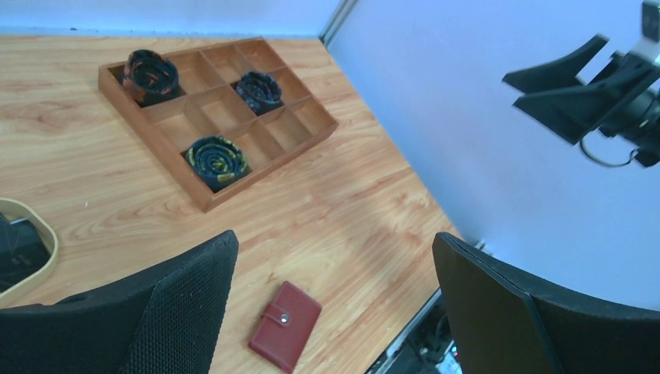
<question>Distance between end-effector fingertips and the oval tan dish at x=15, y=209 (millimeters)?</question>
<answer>Close to 409 mm.</answer>
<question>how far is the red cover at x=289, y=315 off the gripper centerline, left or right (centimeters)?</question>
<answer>6.7 cm left to line up with the red cover at x=289, y=315.</answer>
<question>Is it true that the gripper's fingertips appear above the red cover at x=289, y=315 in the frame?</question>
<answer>Yes.</answer>
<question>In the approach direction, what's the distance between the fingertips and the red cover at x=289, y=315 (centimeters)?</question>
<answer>Something like 8.8 cm.</answer>
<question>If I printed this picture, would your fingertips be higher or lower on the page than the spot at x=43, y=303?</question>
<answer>The fingertips are higher in the picture.</answer>
